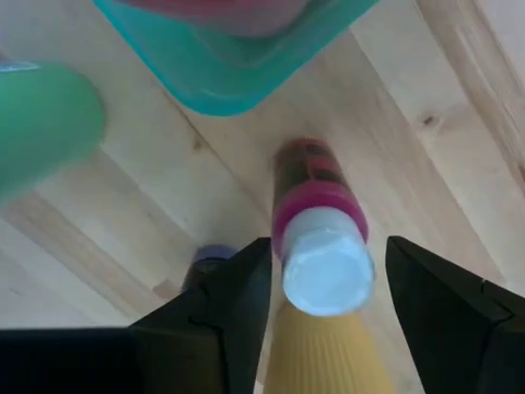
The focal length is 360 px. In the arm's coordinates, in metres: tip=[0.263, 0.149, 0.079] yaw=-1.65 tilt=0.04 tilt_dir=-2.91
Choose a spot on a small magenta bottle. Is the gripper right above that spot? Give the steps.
Small magenta bottle: pixel (321, 228)
Where the gripper would land: (337, 254)
Offset right in the image ≈ -0.006 m
Offset up in the image ≈ 0.012 m
Image right, in the arm's axes = (cos(yaw), sin(yaw)) = (cos(-1.65), sin(-1.65)) = (-0.079, -0.997)
Image up, in the arm's axes = (-sin(yaw), cos(yaw)) = (0.997, -0.079)
Move = offset right · image right + offset up · image up = -0.006 · (-0.079, -0.997) + 0.012 · (0.997, -0.079) = (0.012, 0.005) m
New position = tip + move = (0.263, 0.149) + (0.012, 0.005) = (0.275, 0.154) m
Length of the move = √(0.012² + 0.005²) = 0.013 m
Lined up (within 0.02 m)? 0.013 < 0.02, so yes
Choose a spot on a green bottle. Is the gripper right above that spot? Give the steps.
Green bottle: pixel (28, 111)
Where the gripper would land: (337, 254)
Offset right in the image ≈ -0.107 m
Offset up in the image ≈ 0.039 m
Image right, in the arm's axes = (cos(yaw), sin(yaw)) = (cos(-1.65), sin(-1.65)) = (-0.079, -0.997)
Image up, in the arm's axes = (-sin(yaw), cos(yaw)) = (0.997, -0.079)
Move = offset right · image right + offset up · image up = -0.107 · (-0.079, -0.997) + 0.039 · (0.997, -0.079) = (0.047, 0.104) m
New position = tip + move = (0.263, 0.149) + (0.047, 0.104) = (0.310, 0.253) m
Length of the move = √(0.047² + 0.104²) = 0.114 m
Lined up (within 0.02 m)? 0.114 ≥ 0.02, so no
